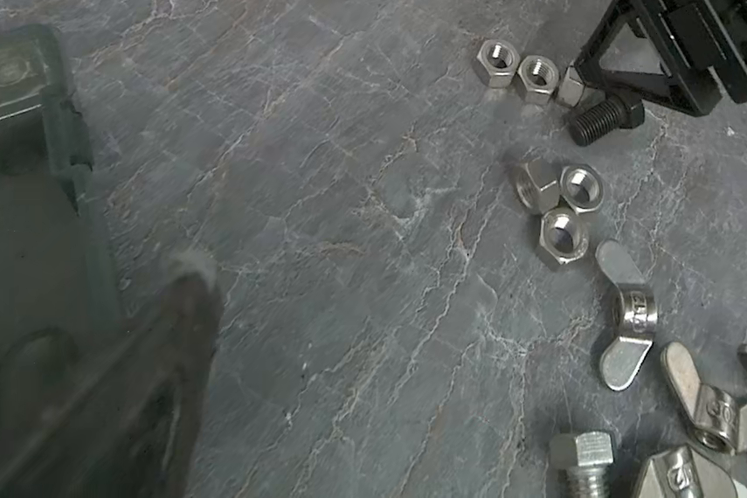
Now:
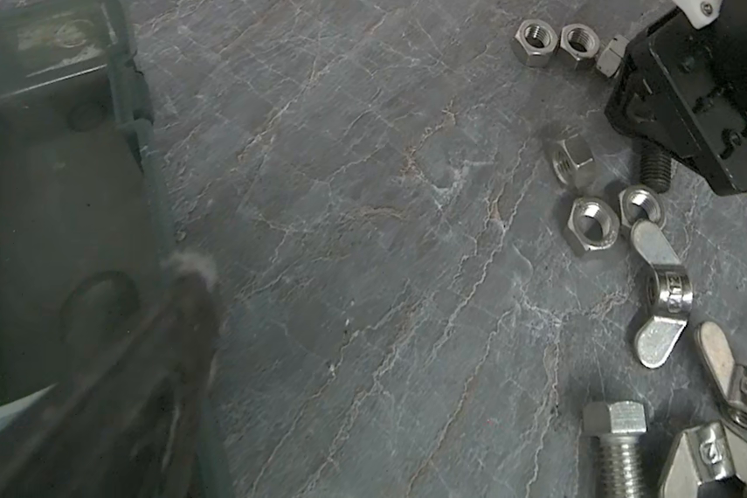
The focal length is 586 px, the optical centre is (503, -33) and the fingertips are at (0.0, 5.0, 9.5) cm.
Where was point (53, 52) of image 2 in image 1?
out of view
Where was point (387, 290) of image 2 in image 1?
[346, 329]
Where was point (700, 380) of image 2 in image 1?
[666, 402]
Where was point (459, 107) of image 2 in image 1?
[420, 133]
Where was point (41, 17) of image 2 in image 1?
out of view
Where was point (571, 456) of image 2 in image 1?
[538, 491]
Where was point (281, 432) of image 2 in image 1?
[234, 489]
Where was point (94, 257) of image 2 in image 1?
[29, 313]
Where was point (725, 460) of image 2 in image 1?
[693, 485]
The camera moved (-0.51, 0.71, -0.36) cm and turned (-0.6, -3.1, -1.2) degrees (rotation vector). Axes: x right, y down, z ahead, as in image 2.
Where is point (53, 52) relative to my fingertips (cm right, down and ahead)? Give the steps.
In image 1: out of view, so can't triangulate
Depth by eye ≈ 26.2 cm
Right of the camera ≈ -20.2 cm
Down from the camera ≈ 3.6 cm
From the fingertips = (right, down, depth) - fingertips = (-20.2, 3.6, 26.2) - (0.0, 5.0, 9.5) = (-20.2, -1.4, 16.7) cm
Would the fingertips close on that exact spot? no
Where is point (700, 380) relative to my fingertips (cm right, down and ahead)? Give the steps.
In image 1: (666, 402)
Lens distortion: small
Corrected for the turn = (666, 402) rotated by (0.6, 3.1, 1.2) degrees = (690, 403)
Shift in y = 403 - 380 = 23 px
Pixels from centre = 403 - (-33) = 436 px
Depth = (focal length · move down - pixels from centre · move ahead) / shift = (586 · 0.71 - 436 · (-0.36)) / 23 = (416.06 - (-156.96)) / 23 = 573.02 / 23 = 24.9 cm
Right of the camera ≈ 8.4 cm
Down from the camera ≈ 16.5 cm
From the fingertips = (right, down, depth) - fingertips = (8.4, 16.5, 24.9) - (0.0, 5.0, 9.5) = (8.4, 11.5, 15.4) cm
Would the fingertips close on that exact spot? no
